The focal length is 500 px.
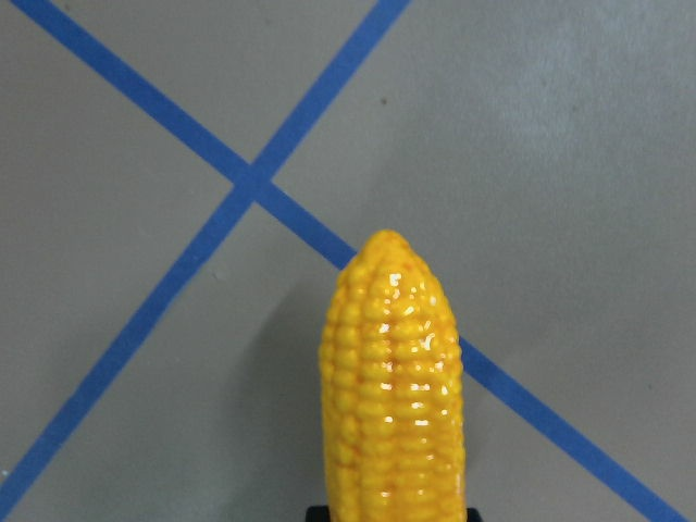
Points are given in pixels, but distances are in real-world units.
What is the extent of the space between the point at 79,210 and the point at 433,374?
157 millimetres

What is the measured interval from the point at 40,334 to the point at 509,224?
19.5 cm

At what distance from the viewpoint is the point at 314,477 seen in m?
0.206

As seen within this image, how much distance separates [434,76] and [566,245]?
0.084 meters

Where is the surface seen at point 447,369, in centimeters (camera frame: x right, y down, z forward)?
(2.6, 2.9, 13.2)

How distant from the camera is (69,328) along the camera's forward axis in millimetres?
205

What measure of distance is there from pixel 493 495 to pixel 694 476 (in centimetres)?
8.2

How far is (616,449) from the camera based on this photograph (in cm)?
20.3

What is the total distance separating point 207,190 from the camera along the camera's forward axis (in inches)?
7.88

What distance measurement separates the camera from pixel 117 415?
0.208 m

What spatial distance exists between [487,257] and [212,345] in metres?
0.116

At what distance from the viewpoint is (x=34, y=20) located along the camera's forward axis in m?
0.197

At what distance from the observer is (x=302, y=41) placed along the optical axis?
7.67 inches

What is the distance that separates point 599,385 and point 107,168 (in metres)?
0.216

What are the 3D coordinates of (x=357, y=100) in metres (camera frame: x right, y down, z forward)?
(0.003, -0.062, 0.196)

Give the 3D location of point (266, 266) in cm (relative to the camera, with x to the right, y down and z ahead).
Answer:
(-3.3, 0.3, 20.2)

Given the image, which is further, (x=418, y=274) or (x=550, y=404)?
(x=550, y=404)

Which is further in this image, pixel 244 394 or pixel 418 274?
pixel 244 394

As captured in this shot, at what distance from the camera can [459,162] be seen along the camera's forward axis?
197 millimetres

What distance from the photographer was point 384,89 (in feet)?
0.641
